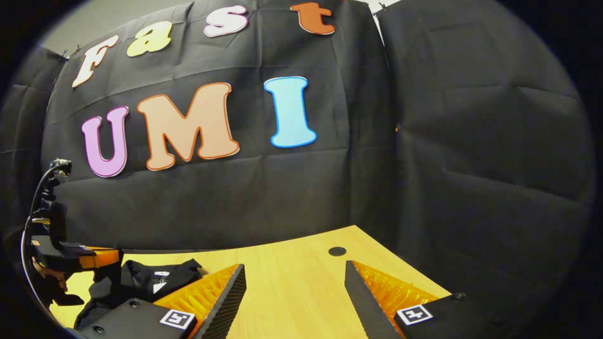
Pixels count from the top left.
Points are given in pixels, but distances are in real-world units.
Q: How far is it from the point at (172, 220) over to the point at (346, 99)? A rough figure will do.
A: Around 82 cm.
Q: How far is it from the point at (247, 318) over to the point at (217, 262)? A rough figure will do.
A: Around 27 cm.
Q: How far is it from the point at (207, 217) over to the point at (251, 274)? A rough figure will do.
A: Around 31 cm.
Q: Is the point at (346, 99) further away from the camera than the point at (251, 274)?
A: Yes.
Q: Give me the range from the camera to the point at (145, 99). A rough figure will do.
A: Around 57 cm.
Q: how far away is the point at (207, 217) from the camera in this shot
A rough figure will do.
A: Around 66 cm.
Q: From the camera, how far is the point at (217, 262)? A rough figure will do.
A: Around 51 cm.
